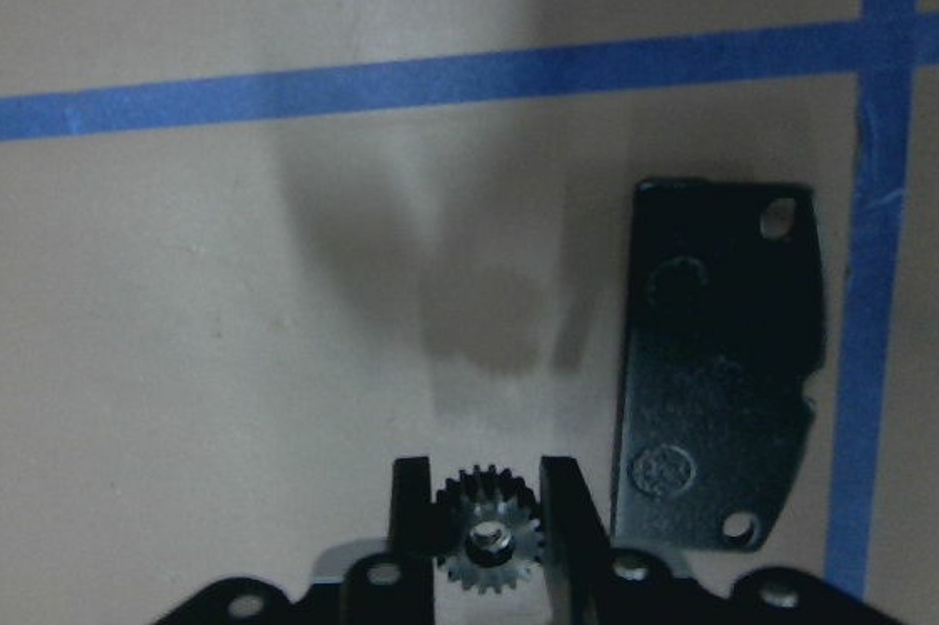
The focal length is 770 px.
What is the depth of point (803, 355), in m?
0.165
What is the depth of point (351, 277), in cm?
17.8
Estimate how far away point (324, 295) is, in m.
0.180
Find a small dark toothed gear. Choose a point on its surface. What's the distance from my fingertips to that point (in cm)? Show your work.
Where the fingertips would meet: at (484, 505), depth ≈ 16.0 cm
Small dark toothed gear: at (492, 507), depth ≈ 14.8 cm
Ahead = object depth − fingertip depth = 14.8 − 16.0 = -1.2 cm
Right of the fingertips ≈ 0.1 cm
Down from the fingertips ≈ -0.4 cm
Distance = √(ahead² + right² + down²) = √((-1.2)² + 0.1² + (-0.4)²) = 1.3 cm
